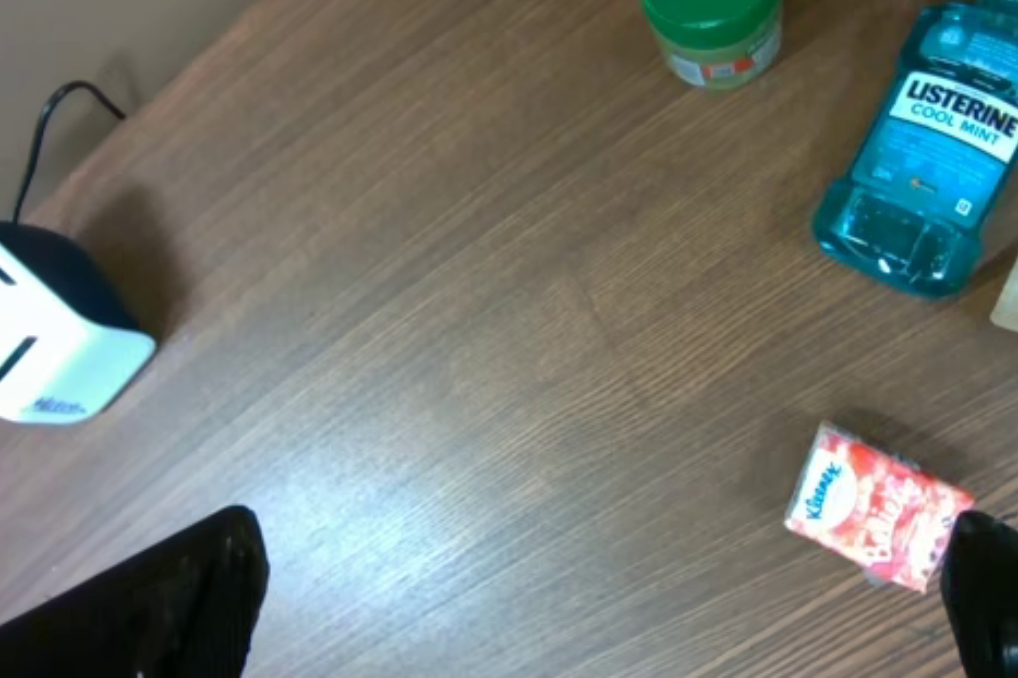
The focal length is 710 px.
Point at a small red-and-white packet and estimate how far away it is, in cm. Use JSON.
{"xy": [875, 511], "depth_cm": 32.4}
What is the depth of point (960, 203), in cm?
33.0
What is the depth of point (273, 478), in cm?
44.8
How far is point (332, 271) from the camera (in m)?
0.45
